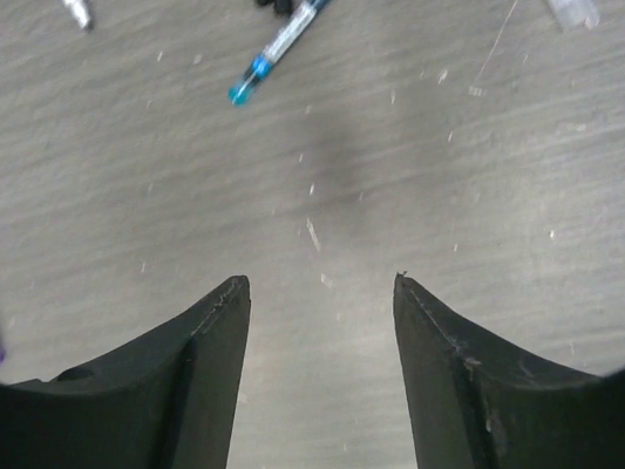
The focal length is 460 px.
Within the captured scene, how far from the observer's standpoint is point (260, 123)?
24.3 centimetres

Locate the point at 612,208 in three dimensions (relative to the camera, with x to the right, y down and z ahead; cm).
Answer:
(14.6, -1.3, 21.9)

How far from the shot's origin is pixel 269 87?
23.7cm

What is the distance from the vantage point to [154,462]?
6.9 cm

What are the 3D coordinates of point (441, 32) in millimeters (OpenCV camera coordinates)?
(62, -96, 216)

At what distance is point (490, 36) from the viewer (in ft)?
0.696

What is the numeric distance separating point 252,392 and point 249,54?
19.4 cm

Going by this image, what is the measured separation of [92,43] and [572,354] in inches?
12.09

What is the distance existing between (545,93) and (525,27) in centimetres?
3.2

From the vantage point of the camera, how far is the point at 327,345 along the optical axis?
26.4 cm

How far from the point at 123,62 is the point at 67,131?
5.4 cm

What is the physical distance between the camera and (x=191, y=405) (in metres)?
0.087

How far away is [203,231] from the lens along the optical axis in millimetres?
263

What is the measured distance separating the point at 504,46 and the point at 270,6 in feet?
0.379

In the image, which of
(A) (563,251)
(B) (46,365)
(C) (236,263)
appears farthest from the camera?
(B) (46,365)

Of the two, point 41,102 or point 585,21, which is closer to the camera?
point 585,21

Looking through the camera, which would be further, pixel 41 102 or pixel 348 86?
pixel 41 102

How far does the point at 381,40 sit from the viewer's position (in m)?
0.222

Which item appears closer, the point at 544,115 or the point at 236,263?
the point at 544,115

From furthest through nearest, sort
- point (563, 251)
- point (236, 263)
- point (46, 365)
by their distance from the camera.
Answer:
1. point (46, 365)
2. point (236, 263)
3. point (563, 251)

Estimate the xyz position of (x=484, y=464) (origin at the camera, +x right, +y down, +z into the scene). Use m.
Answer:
(0.024, 0.033, 0.064)

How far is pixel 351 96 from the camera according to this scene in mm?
231
